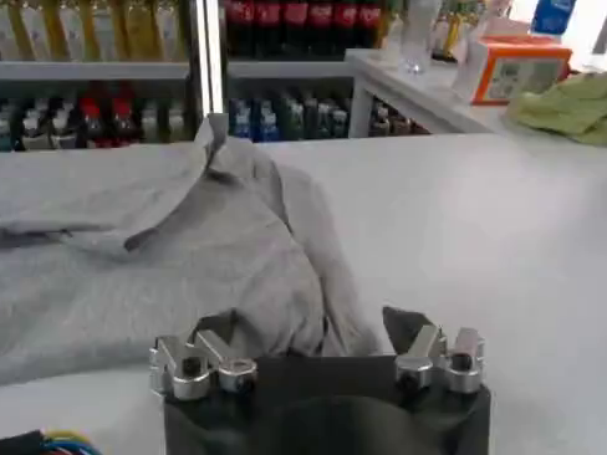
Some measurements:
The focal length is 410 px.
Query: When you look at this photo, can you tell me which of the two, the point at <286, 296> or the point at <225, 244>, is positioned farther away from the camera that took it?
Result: The point at <225, 244>
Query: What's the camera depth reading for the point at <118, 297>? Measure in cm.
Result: 22.6cm
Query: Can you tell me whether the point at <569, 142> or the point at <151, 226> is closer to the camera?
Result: The point at <151, 226>
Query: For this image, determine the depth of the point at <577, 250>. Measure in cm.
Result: 31.1cm
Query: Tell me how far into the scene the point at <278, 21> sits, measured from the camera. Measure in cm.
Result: 106.9cm
